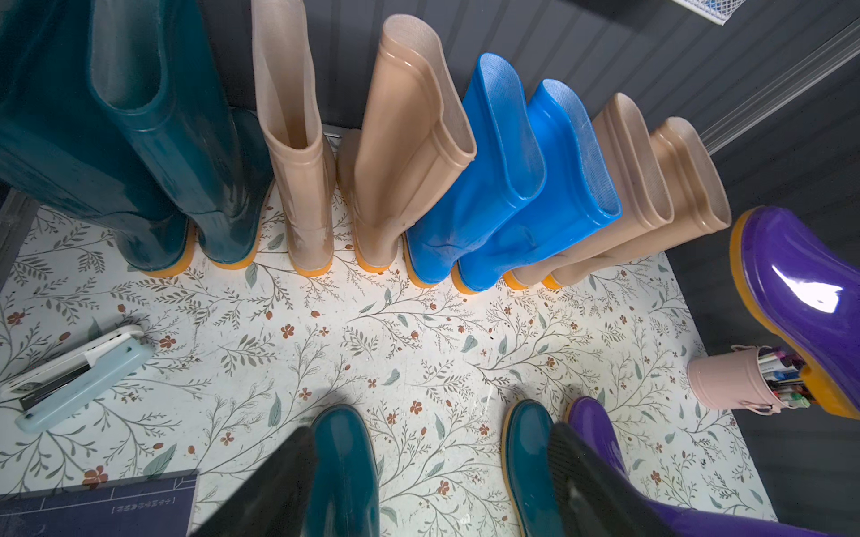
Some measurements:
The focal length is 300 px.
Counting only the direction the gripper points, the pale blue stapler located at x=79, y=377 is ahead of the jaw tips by 15 centimetres.
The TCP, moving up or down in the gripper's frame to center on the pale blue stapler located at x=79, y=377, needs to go 13 centimetres down.
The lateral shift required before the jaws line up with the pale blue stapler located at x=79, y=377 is 34 centimetres to the left.
